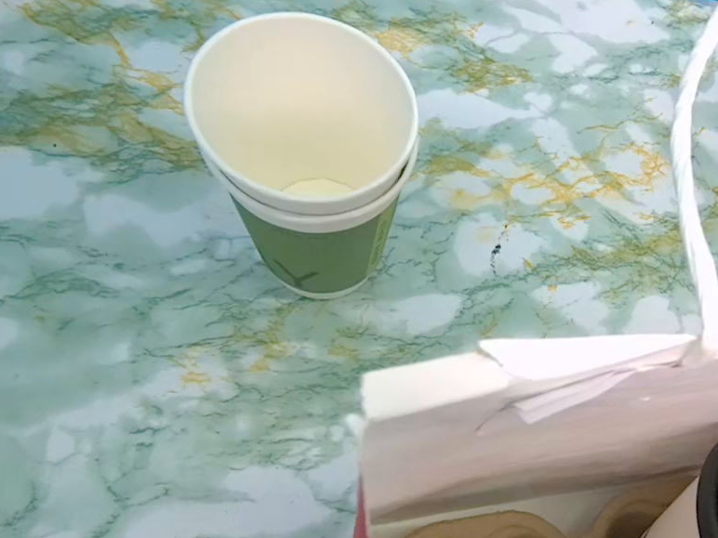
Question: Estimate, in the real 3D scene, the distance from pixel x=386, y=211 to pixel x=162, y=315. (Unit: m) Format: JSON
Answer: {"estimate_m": 0.141}

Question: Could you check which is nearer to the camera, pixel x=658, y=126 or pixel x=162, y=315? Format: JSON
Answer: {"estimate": "pixel x=162, y=315"}

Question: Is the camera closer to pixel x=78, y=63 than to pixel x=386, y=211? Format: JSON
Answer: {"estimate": false}

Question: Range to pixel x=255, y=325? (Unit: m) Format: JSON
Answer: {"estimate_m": 0.389}

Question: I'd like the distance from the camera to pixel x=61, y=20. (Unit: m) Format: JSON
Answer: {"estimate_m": 0.469}

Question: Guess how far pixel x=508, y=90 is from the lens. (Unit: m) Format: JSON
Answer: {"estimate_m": 0.473}

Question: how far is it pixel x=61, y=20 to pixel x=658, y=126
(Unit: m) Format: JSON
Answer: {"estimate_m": 0.395}

